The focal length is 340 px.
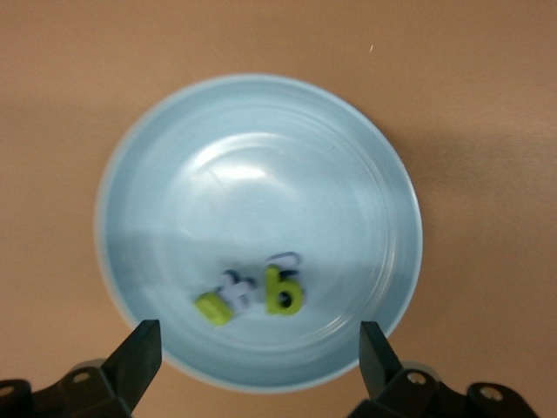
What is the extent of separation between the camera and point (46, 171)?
0.238 meters

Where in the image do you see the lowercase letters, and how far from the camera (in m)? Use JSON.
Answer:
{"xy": [272, 297], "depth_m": 0.216}

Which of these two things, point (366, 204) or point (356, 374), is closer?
point (366, 204)

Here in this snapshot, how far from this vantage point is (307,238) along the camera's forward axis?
0.734 ft

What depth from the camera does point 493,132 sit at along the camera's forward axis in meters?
0.203

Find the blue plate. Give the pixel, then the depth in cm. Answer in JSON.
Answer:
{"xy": [174, 174], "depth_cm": 22.1}

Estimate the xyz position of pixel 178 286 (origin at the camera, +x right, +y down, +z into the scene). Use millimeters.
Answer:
(-72, 52, 238)

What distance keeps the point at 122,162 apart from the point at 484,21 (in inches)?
8.98

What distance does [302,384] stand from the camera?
0.718ft

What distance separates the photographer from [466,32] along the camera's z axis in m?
0.194

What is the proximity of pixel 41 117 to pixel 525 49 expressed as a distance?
31.0 cm

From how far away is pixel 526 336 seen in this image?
226 millimetres

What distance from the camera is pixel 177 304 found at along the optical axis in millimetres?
240

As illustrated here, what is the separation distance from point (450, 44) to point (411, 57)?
0.075 ft

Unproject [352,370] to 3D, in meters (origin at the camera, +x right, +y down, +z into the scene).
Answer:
(0.052, 0.115, 0.244)

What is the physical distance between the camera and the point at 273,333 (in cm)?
23.8

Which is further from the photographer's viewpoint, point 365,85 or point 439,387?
point 365,85

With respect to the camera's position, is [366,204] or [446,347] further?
[446,347]

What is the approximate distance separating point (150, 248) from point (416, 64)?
0.680ft
